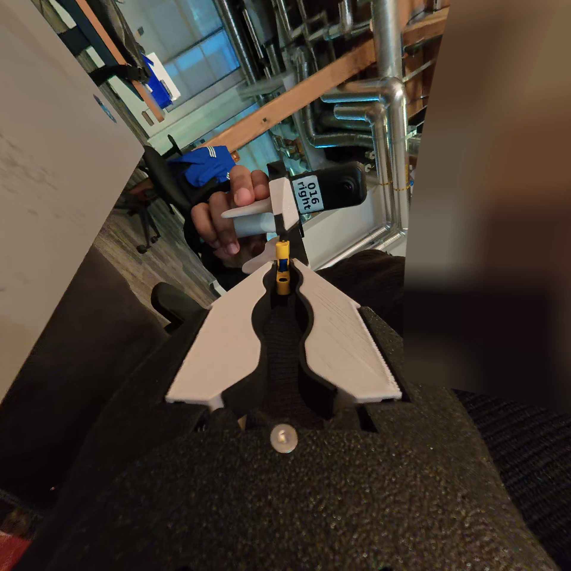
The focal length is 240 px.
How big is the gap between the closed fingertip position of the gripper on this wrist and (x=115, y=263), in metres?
1.723

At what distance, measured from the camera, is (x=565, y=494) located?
13.6 centimetres

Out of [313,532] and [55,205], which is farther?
[55,205]

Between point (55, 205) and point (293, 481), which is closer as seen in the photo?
point (293, 481)

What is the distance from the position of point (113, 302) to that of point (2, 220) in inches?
7.72

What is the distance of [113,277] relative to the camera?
11.35 inches

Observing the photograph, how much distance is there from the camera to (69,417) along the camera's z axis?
8.8 centimetres

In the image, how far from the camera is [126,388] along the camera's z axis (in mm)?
65

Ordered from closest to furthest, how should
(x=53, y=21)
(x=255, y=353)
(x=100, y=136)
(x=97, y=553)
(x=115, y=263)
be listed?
(x=97, y=553), (x=255, y=353), (x=100, y=136), (x=115, y=263), (x=53, y=21)

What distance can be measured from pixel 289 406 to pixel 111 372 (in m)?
0.152

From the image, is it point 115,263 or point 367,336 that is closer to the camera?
point 367,336

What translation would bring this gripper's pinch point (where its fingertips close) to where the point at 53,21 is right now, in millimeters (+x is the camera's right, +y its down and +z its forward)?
(-3237, -3658, 3184)

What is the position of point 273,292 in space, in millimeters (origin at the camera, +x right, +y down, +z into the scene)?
(-7, 4, 131)

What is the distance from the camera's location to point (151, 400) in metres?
0.063

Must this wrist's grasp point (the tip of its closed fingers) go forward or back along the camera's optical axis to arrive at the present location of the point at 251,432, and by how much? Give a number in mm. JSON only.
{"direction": "back", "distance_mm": 99}

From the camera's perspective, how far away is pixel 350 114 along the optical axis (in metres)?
2.630

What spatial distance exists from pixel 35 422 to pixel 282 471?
0.074 meters

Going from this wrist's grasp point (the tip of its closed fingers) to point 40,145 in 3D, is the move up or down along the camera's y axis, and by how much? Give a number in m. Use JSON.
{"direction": "up", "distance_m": 0.065}

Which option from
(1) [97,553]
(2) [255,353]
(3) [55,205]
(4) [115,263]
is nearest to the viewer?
(1) [97,553]

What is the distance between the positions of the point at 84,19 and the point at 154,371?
1642 mm

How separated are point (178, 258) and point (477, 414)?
9.223ft

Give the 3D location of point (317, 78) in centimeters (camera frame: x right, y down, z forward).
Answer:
(32.0, -206.4, 239.4)

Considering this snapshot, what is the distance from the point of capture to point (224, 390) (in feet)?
0.213

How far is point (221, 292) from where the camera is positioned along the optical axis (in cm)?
315.1

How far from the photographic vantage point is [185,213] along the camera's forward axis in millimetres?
1922

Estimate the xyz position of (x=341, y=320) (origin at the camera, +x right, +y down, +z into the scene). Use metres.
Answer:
(0.021, 0.013, 0.090)

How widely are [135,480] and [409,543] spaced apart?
0.049m
